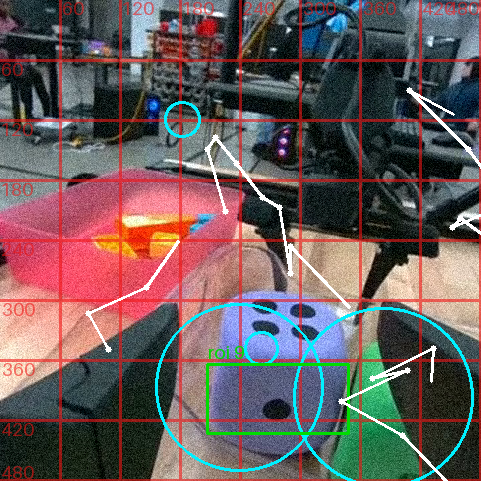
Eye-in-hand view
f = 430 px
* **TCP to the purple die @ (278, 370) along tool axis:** 123 mm
